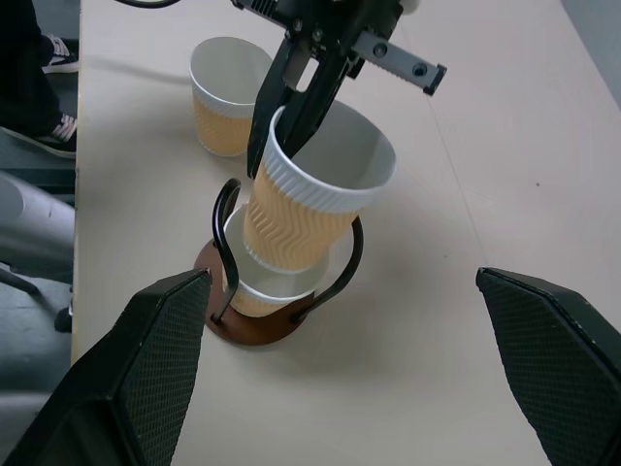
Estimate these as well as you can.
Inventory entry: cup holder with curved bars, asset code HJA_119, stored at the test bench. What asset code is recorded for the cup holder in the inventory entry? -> The recorded asset code is HJA_119.
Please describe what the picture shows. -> A robotic gripper holds a white and tan paper cup above another cup in a brown holder with black curved bars, while a third cup stands nearby on a pale table.
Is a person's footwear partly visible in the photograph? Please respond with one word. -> Yes
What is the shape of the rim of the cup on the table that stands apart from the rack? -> The rim of that cup is round.
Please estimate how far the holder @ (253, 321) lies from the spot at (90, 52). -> Looks like 30.7 centimetres.
